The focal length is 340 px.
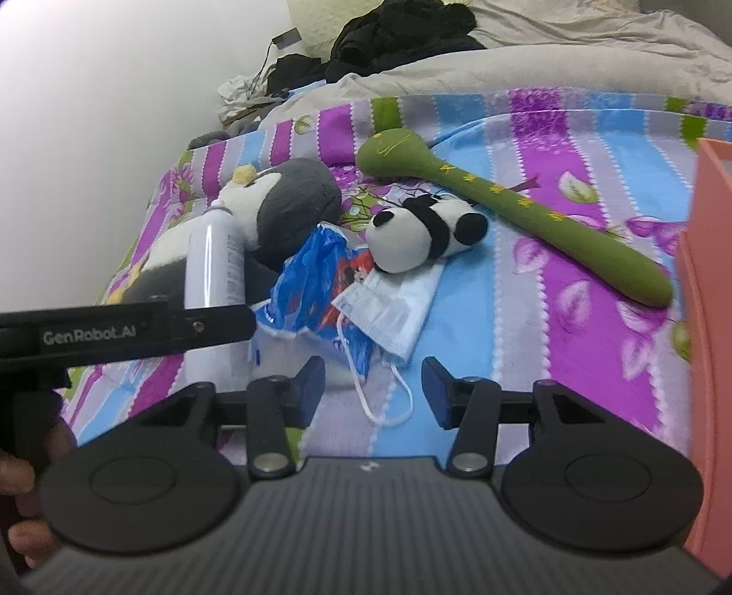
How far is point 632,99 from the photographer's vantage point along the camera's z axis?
1.048ft

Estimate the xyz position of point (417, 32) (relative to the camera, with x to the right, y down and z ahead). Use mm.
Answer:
(115, -629, 671)

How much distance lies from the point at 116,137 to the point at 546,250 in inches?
58.66

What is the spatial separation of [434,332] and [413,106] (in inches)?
14.99

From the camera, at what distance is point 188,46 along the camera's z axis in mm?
1260

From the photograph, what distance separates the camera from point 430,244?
29.5 centimetres

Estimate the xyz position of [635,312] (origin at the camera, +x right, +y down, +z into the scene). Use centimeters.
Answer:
(19.8, 2.0, 19.8)

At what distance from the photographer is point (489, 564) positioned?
35mm

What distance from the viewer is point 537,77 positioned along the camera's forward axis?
384mm

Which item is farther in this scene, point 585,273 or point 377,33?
point 377,33

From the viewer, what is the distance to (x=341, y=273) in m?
0.295

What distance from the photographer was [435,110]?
1.527 feet

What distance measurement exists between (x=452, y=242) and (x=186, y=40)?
186.8 centimetres

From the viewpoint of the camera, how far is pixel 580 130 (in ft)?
1.152

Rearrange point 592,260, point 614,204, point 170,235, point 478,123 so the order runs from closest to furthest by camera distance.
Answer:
point 592,260
point 614,204
point 170,235
point 478,123

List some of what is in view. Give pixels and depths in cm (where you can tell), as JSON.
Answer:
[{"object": "long green plush", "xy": [517, 206], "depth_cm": 28.9}, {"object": "white spray can", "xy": [212, 274], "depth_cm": 28.3}, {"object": "small panda plush", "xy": [425, 231], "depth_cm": 29.0}, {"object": "pink open box", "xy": [708, 320]}, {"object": "face mask", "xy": [389, 301], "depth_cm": 27.9}]

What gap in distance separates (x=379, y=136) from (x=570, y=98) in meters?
0.289

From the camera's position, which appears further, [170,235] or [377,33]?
[377,33]
